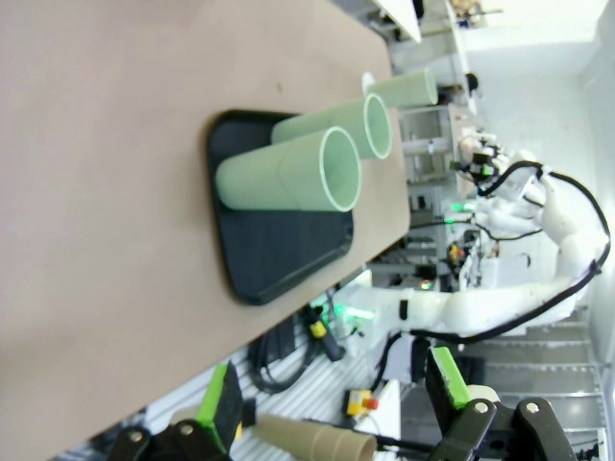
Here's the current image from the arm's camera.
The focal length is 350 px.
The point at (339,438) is fifty-four millimetres above the table.
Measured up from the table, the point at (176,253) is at zero millimetres.
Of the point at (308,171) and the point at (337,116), the point at (337,116) is lower.
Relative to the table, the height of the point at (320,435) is eighteen millimetres.
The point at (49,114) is zero millimetres above the table.
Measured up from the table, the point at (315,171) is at one hundred fifty-two millimetres.
